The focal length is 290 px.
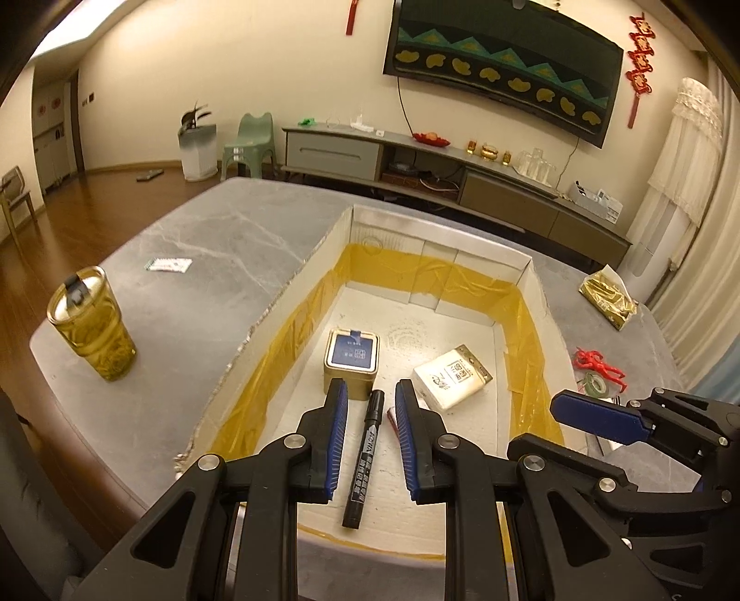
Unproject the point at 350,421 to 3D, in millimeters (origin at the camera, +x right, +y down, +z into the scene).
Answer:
(-18, 102, 256)

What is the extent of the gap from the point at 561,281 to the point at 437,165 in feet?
4.72

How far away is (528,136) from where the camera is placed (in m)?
1.32

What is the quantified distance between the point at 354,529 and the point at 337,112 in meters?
2.08

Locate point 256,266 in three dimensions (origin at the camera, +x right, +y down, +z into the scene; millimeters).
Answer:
(-172, -72, 405)

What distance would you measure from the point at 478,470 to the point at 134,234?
6.477 feet

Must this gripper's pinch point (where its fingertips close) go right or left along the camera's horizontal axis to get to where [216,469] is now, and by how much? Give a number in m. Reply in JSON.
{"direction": "left", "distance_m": 0.042}

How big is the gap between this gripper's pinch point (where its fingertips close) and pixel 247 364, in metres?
0.08

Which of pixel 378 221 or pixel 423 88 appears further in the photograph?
pixel 423 88

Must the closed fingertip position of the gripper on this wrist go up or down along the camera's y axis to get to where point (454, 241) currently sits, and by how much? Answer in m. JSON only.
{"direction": "up", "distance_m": 0.116}

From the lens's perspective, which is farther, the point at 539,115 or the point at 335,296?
the point at 539,115

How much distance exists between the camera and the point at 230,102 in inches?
63.24

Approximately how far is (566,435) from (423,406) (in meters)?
0.14

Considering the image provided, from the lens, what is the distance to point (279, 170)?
70.96 inches

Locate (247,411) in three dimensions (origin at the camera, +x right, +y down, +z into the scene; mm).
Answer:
(-83, 66, 173)

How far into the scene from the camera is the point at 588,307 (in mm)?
461

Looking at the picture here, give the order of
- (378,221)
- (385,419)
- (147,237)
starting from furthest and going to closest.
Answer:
(147,237)
(378,221)
(385,419)

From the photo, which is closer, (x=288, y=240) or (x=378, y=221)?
(x=378, y=221)

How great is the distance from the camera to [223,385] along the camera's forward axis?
139 mm

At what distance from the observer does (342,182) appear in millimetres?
1775

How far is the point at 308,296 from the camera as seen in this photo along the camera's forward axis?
24.4 centimetres

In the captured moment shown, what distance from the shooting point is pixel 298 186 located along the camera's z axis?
656 millimetres

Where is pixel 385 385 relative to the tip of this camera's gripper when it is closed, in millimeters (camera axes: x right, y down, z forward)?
(17, 40, 158)

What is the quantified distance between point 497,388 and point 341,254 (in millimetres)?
240

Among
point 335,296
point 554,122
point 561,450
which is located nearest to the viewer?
point 561,450

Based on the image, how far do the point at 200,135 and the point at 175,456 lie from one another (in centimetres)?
233.5

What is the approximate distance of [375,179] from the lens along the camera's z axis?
153.9 centimetres
